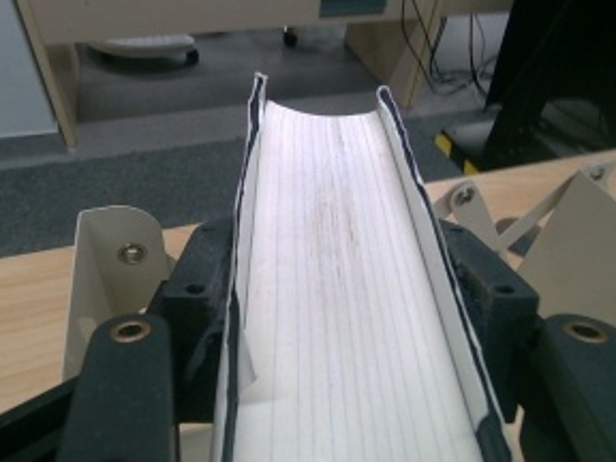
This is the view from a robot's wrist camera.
Operator: Quick one: depth of the point @ (349, 324)? I need it in meters. Answer in a sentence.
Robot: The distance between the lens and the point @ (349, 324) is 0.08 m.
Operator: how about pixel (360, 294), is it farther than 0.2 m from the camera
(yes/no)
Robot: no
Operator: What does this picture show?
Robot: A thick book with a dark-edged cover is held between black gripper fingers above a light wooden surface, with its page edges facing the camera.
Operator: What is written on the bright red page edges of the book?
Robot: The page edges are white, not red.
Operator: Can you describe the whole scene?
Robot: A thick book with white page edges sits between the black fingers of a gripper, with beige metal pieces on either side on a light wooden surface. Behind it are a grey floor, wooden furniture and some loose dark cables. A dark object with yellow and black striped marking stands at the right.
